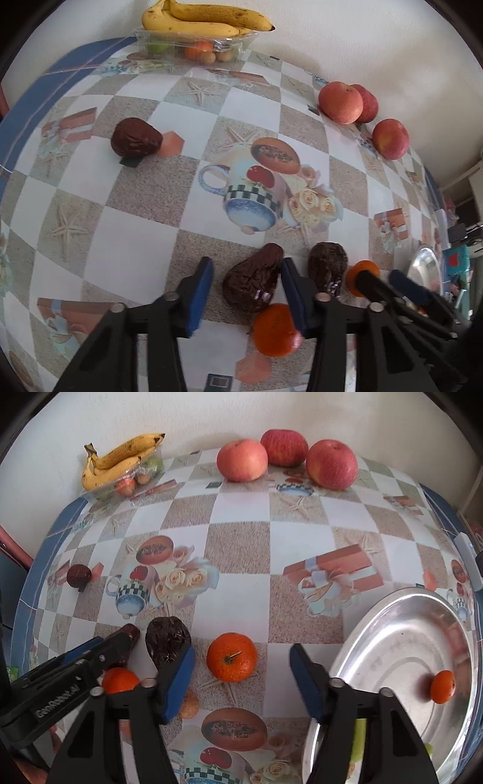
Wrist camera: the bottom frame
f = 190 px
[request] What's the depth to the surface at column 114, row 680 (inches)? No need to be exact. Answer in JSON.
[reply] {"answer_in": 4}
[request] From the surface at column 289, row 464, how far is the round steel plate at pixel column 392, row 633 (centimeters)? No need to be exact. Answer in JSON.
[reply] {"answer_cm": 27}
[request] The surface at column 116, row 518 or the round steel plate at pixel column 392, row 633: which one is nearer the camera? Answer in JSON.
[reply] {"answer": "round steel plate at pixel column 392, row 633"}
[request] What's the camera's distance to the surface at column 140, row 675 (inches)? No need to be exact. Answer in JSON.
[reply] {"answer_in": 6}
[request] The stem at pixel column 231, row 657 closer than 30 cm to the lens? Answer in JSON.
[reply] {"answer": true}
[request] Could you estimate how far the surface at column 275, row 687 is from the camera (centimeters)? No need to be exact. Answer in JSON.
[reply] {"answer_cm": 13}
